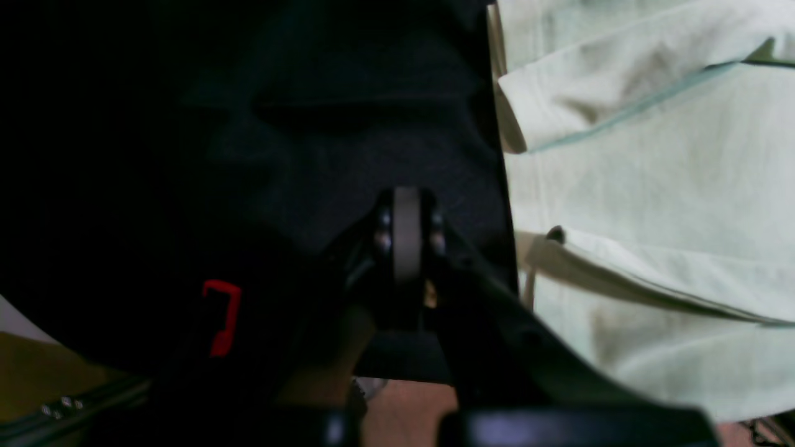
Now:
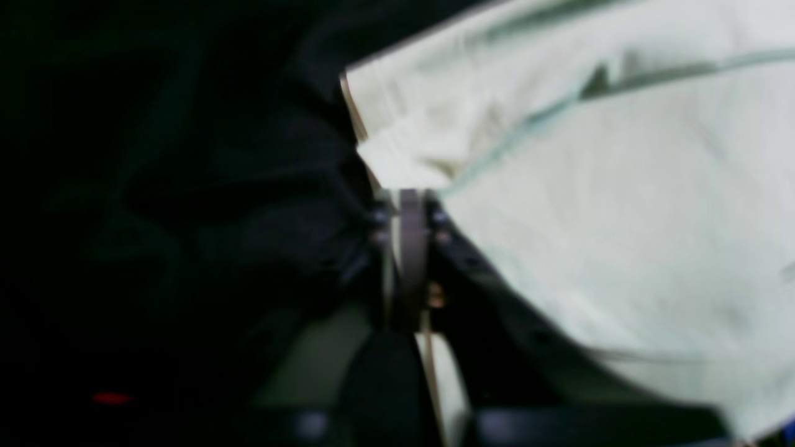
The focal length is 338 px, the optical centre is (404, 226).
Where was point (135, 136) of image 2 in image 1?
[264, 42]
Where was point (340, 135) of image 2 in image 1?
[470, 66]
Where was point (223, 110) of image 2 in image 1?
[353, 26]
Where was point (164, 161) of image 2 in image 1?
[289, 71]
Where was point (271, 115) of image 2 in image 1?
[402, 37]
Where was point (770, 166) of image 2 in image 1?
out of view
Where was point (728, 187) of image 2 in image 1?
out of view
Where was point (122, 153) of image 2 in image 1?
[250, 57]
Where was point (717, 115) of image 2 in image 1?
out of view
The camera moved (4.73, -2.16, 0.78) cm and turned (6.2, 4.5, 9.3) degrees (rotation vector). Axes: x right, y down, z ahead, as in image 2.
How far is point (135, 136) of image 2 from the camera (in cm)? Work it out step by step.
Match in image 1: (264, 42)
Lens distortion: small
Without the rotation = (264, 42) rotated by (-6.2, -4.5, -9.3) degrees = (214, 107)
Parallax in x = 214 - 135 = 79 px
Pixels from centre = 214 - 404 = -190 px
Depth = (focal length × move right - pixels from centre × move ahead) / parallax = (338 × 4.73 - (-190) × 0.78) / 79 = (1598.74 - (-148.2)) / 79 = 1746.94 / 79 = 22.1 cm
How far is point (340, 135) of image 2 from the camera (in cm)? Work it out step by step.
Match in image 1: (470, 66)
Lens distortion: small
Without the rotation = (470, 66) rotated by (-6.2, -4.5, -9.3) degrees = (418, 104)
Parallax in x = 418 - 340 = 78 px
Pixels from centre = 418 - 404 = 14 px
Depth = (focal length × move right - pixels from centre × move ahead) / parallax = (338 × 4.73 - 14 × 0.78) / 78 = (1598.74 - 10.92) / 78 = 1587.82 / 78 = 20.4 cm
